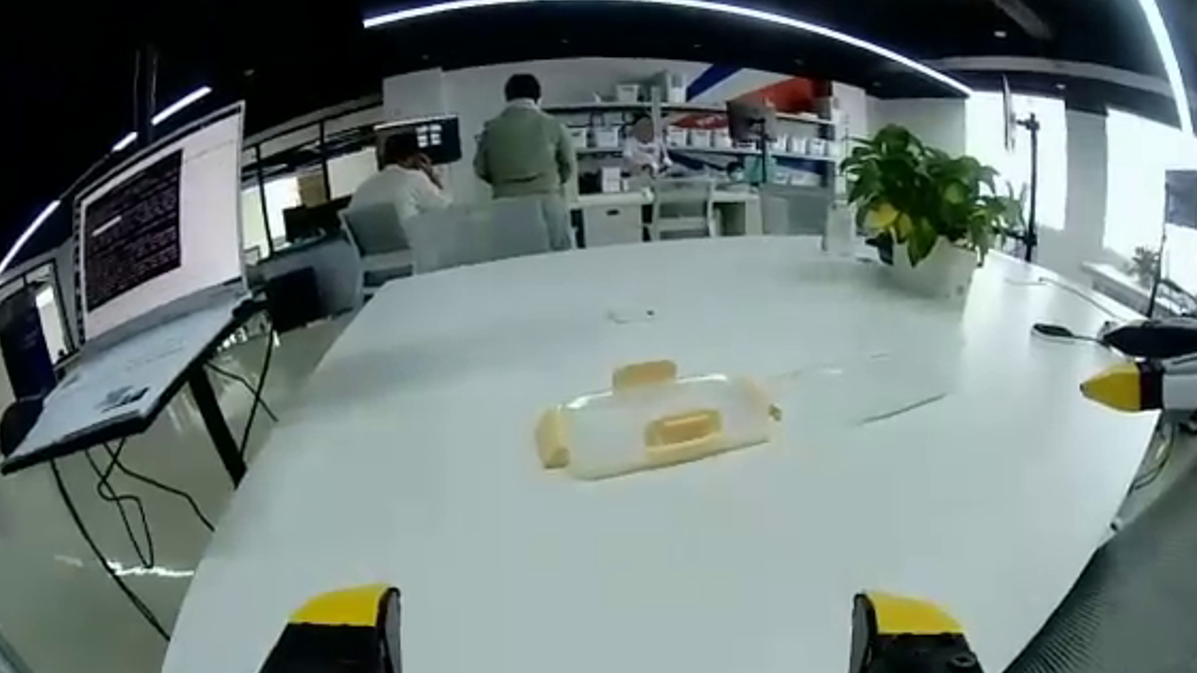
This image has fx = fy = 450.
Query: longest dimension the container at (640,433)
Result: Roughly 213 mm.
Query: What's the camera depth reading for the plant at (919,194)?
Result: Roughly 643 mm.
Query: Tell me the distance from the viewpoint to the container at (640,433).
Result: Roughly 359 mm.
